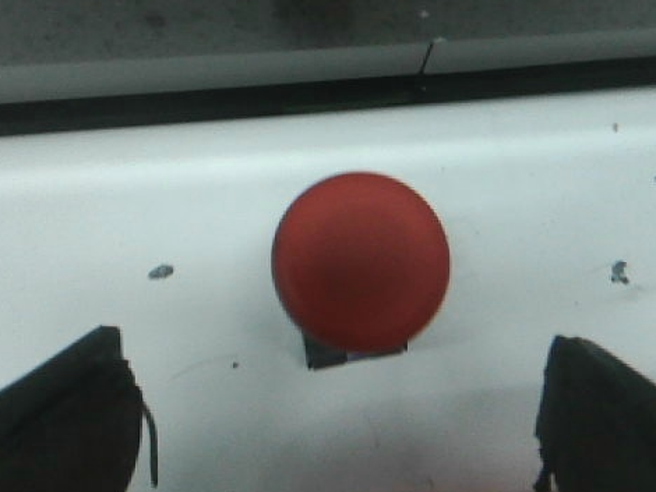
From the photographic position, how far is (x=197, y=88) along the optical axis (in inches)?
8.74

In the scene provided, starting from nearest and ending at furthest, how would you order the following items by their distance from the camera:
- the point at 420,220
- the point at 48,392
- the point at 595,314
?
the point at 48,392, the point at 420,220, the point at 595,314

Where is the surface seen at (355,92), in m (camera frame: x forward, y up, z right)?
(0.231, 0.052, 0.009)

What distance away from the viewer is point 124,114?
227 millimetres

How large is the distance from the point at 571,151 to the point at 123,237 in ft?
0.494

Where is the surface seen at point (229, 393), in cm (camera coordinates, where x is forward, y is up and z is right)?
(20.6, -4.4, -2.9)

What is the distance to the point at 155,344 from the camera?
21.0 centimetres

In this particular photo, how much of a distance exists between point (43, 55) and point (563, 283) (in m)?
0.163

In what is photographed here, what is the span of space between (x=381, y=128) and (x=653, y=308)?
10.5cm

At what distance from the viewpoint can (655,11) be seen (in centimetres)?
17.1

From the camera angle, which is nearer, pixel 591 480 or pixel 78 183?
pixel 591 480

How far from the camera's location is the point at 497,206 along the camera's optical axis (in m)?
0.224

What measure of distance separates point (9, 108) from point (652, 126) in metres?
0.215

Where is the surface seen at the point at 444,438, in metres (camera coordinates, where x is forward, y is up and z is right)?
(0.200, -0.056, 0.034)

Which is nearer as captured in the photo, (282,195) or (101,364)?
(101,364)

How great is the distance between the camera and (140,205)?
22.1 centimetres

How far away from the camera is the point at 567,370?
10.0 cm

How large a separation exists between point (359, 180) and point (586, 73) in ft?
0.424

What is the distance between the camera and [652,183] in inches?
8.98

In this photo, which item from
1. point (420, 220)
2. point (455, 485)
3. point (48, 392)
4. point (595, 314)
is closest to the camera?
point (48, 392)

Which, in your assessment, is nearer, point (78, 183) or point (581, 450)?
point (581, 450)

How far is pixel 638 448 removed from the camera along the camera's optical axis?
3.26 inches

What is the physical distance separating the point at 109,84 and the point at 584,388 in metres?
0.167
